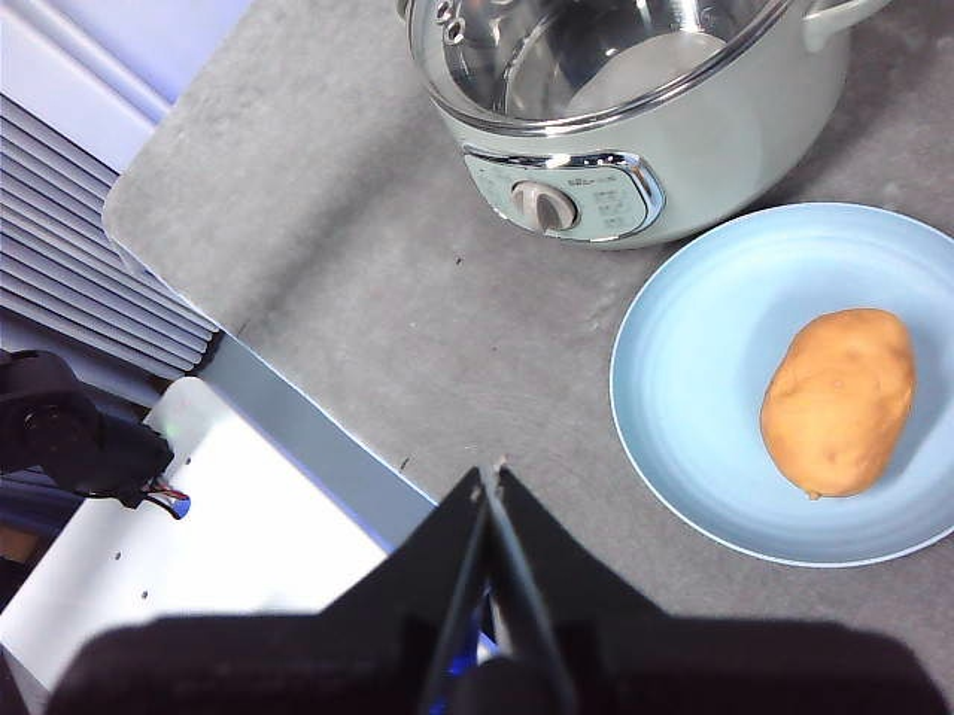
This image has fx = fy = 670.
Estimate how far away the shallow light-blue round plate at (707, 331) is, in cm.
37.2
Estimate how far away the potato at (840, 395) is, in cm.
31.8
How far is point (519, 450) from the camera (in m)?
0.431
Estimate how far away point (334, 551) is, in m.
0.461
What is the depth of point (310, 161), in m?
0.628
